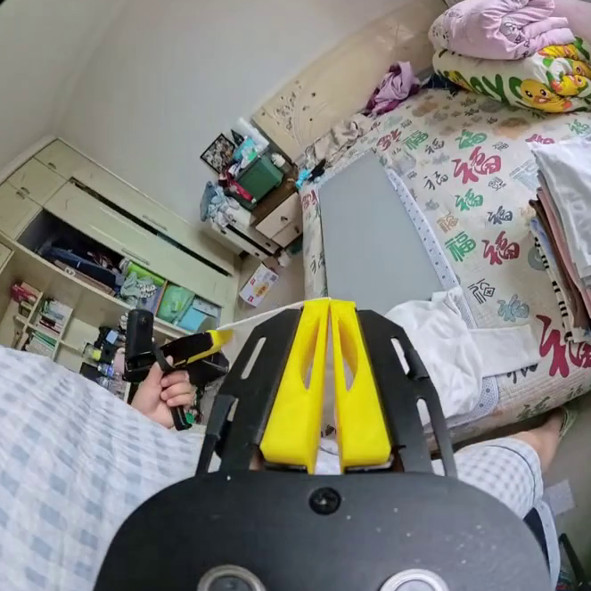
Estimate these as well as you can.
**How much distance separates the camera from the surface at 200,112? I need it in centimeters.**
217.4 cm

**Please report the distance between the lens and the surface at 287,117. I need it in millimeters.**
2150 mm

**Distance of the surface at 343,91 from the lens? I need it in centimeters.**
190.2 cm

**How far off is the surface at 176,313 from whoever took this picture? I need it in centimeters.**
272.4 cm

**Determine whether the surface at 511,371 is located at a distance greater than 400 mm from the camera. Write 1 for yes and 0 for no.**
1

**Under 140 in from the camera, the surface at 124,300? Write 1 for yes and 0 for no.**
1

